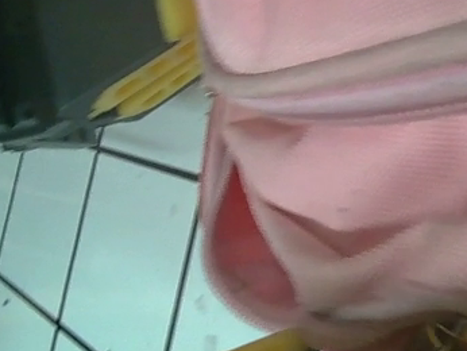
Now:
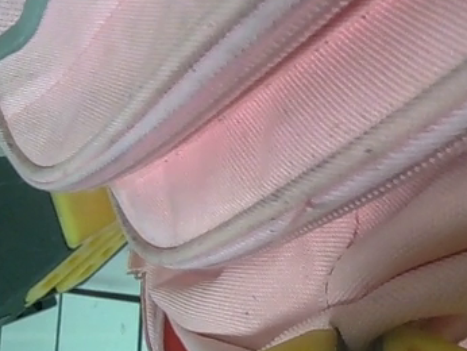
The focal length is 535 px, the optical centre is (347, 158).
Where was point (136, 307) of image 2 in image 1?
[194, 183]
